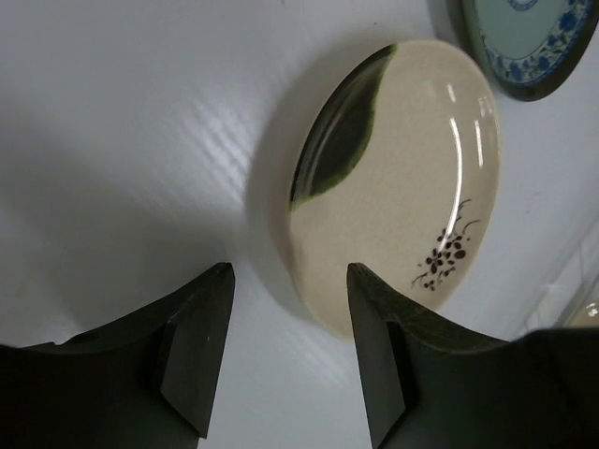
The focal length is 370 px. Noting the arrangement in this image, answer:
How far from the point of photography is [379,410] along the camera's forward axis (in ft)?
0.310

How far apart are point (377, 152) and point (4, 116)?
0.469 ft

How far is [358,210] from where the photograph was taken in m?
0.182

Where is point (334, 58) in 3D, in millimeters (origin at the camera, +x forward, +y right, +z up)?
(153, 14, 72)

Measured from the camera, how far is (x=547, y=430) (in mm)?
35

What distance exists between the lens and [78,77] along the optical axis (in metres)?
0.107

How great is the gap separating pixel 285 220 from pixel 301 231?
0.010 meters

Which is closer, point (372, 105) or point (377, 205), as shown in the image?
point (372, 105)

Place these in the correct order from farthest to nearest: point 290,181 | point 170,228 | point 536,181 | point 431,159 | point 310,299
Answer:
1. point 536,181
2. point 431,159
3. point 310,299
4. point 290,181
5. point 170,228

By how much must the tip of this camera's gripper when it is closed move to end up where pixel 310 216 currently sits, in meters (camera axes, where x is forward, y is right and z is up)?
(0.016, 0.009, 0.022)

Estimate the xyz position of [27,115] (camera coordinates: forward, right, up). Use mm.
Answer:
(102, -78, 32)

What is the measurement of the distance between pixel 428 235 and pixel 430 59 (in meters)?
0.098

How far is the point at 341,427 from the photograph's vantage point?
224mm

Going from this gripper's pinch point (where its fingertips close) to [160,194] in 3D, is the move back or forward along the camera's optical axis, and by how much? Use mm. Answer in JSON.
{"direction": "back", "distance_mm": 21}

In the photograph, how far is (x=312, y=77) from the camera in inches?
5.88

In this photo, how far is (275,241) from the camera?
0.526 ft

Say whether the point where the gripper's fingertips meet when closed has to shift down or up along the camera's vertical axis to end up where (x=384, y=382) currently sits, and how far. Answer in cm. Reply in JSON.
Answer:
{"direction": "down", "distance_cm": 2.1}

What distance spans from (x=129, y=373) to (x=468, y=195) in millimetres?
215

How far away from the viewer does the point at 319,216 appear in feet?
0.554

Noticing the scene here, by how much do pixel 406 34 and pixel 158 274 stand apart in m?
0.153

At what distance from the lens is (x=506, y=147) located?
0.247 metres

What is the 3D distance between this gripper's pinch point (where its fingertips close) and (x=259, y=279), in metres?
0.018

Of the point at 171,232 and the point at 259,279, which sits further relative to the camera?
the point at 259,279

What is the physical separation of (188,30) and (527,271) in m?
0.324

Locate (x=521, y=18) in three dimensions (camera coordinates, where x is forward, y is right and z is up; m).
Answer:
(0.213, 0.129, 0.124)

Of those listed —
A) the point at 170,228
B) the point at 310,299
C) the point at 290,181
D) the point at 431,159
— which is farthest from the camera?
the point at 431,159
